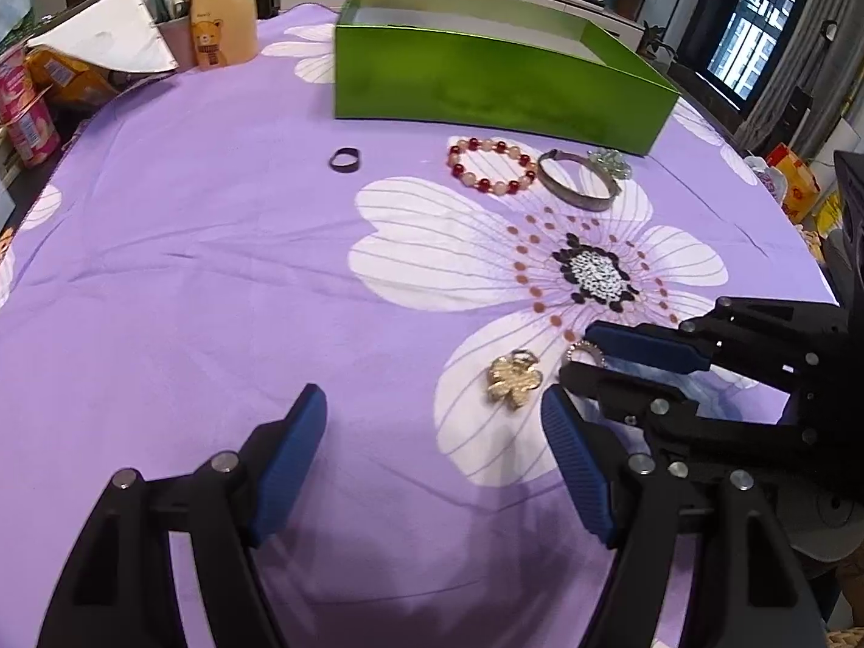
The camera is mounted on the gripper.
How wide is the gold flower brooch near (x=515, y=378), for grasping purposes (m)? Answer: 0.025 m
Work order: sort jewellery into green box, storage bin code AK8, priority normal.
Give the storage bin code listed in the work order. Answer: AK8
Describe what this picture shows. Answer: Black robot grippers with blue pads reach over a purple flowered cloth holding several pieces of jewellery, with a shiny green box at the back.
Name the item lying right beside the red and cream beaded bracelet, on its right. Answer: A dark, plain bangle
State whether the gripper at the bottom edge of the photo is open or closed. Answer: The gripper is open.
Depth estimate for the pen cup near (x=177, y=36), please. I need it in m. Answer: 0.251 m
